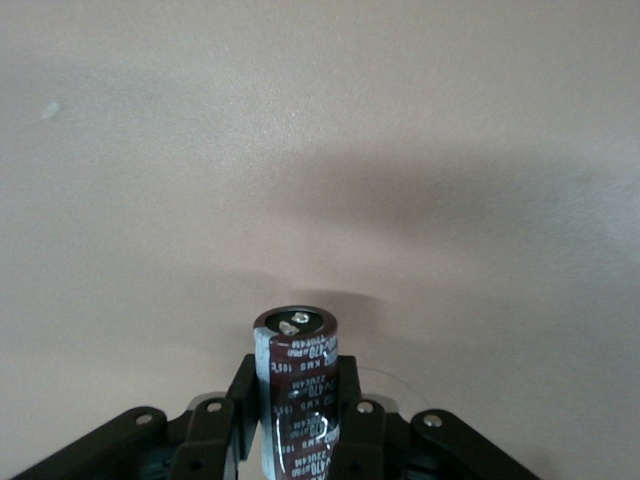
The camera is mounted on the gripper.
Operator: Locate the electrolytic capacitor with one point. Answer "absent" if you can't see it.
Robot: (298, 395)
Operator: How far is point (136, 152) from where the picture was taken?
Robot: 17.5 cm, roughly.
Operator: Hey, which is nearer the camera, point (430, 374) or point (148, 441)?
Robot: Point (148, 441) is the nearer one.
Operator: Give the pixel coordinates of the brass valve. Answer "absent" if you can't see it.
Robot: absent
